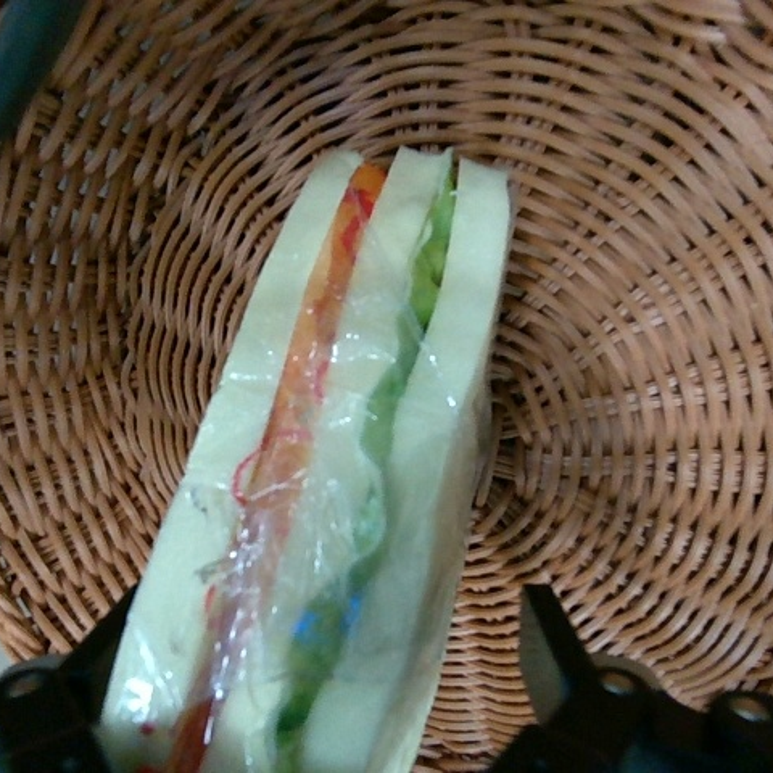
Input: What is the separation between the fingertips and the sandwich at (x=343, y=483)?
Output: 2.8 in
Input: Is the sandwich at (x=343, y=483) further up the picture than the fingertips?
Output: yes
